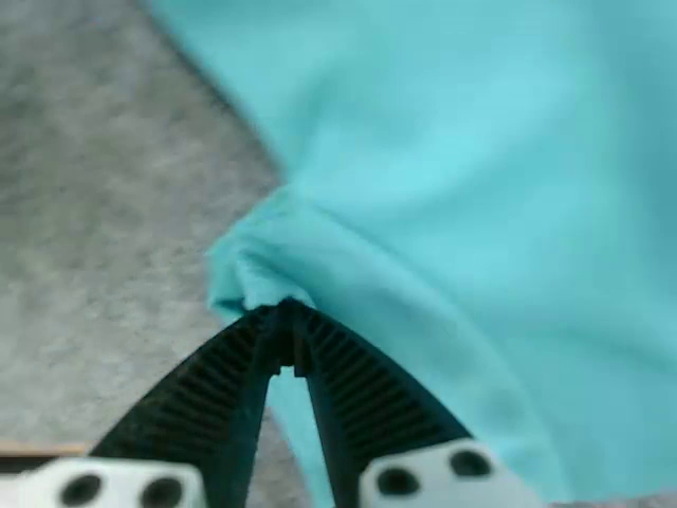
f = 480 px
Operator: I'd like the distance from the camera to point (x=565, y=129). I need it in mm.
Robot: 108 mm.
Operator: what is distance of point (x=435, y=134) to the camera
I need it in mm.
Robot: 110 mm.
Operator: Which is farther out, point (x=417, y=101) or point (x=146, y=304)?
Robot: Point (x=146, y=304).
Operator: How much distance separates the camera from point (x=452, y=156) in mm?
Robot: 111 mm.
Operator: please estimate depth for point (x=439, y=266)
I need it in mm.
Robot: 125 mm.
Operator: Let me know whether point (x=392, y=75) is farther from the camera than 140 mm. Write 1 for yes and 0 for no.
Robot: 0
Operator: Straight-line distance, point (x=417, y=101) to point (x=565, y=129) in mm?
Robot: 34 mm.
